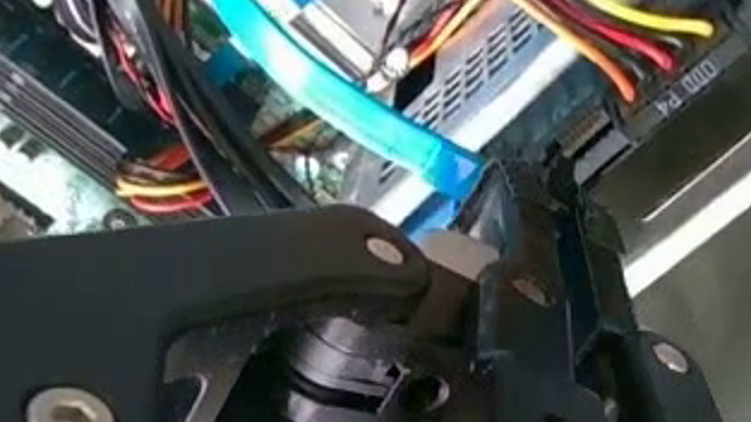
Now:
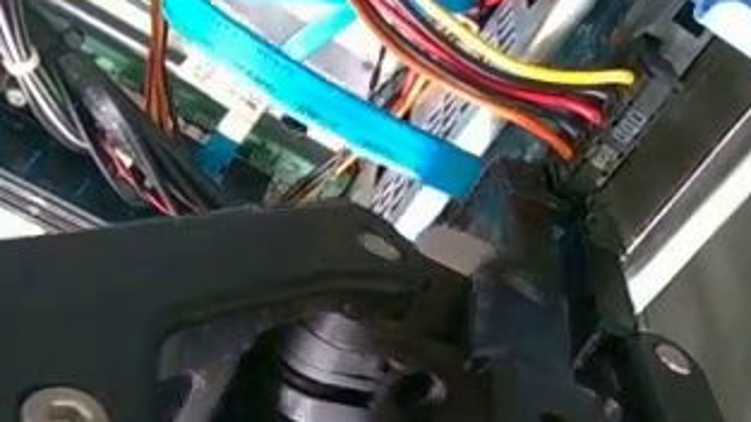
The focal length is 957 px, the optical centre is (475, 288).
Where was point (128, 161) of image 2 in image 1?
[135, 57]
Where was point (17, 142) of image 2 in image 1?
[6, 22]
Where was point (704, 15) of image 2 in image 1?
out of view
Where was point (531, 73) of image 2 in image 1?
[613, 8]
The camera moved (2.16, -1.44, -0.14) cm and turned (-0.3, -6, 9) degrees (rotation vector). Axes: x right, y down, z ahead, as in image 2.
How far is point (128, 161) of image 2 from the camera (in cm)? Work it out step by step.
Same point in image 1: (135, 57)
Lens distortion: small
Without the rotation = (135, 57) rotated by (0.3, 6, -9) degrees = (213, 106)
Parallax in x = 213 − 128 = 85 px
Pixels from centre = 213 − 475 = -262 px
Depth = (focal length × move right − pixels from centre × move ahead) / parallax = (957 × 2.16 − (-262) × (-0.14)) / 85 = (2067.12 − 36.68) / 85 = 2030.44 / 85 = 23.9 cm
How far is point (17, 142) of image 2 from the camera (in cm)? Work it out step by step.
Same point in image 1: (6, 22)
Lens distortion: small
Without the rotation = (6, 22) rotated by (0.3, 6, -9) degrees = (90, 95)
Parallax in x = 90 − 17 = 73 px
Pixels from centre = 90 − 475 = -385 px
Depth = (focal length × move right − pixels from centre × move ahead) / parallax = (957 × 2.16 − (-385) × (-0.14)) / 73 = (2067.12 − 53.9) / 73 = 2013.22 / 73 = 27.6 cm
